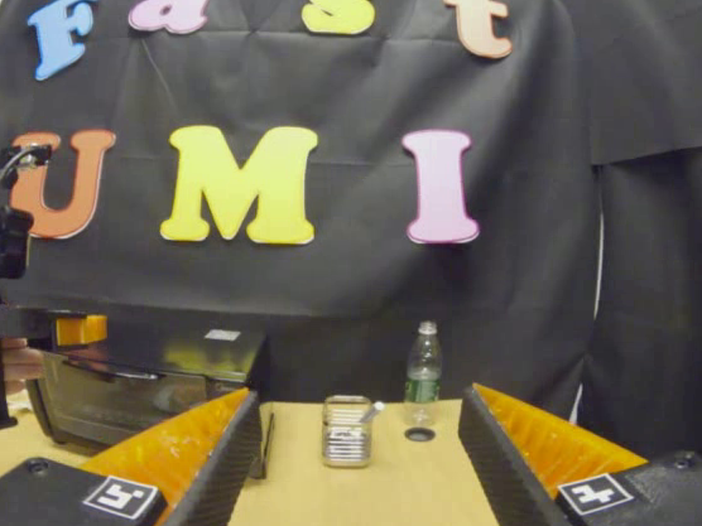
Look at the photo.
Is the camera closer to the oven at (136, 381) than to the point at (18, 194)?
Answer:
Yes
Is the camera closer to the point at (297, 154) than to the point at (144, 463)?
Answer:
No
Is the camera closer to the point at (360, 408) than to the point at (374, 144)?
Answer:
Yes
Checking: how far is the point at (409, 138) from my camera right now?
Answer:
~91.0 centimetres
